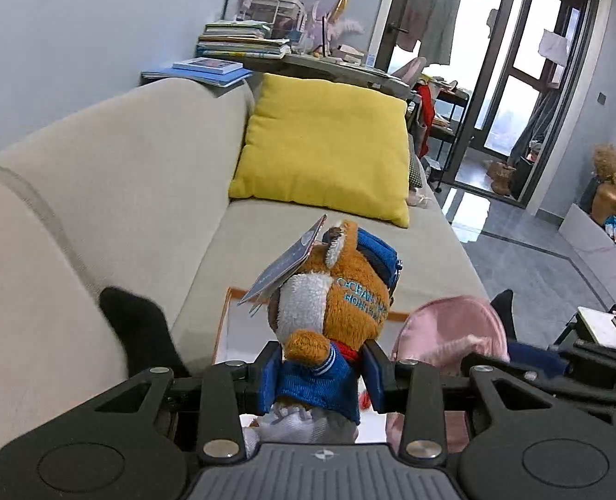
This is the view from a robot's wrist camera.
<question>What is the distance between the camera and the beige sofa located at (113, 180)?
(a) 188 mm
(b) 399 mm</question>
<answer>b</answer>
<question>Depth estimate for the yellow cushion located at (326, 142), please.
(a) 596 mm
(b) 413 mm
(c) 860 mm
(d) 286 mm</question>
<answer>c</answer>
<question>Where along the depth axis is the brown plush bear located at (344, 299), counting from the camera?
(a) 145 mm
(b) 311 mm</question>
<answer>a</answer>
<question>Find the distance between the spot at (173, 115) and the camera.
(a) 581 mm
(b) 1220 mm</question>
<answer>a</answer>
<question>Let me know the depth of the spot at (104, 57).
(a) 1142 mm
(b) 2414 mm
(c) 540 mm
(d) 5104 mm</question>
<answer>c</answer>
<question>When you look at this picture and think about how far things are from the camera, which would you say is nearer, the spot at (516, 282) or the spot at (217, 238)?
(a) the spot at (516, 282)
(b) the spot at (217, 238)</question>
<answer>b</answer>
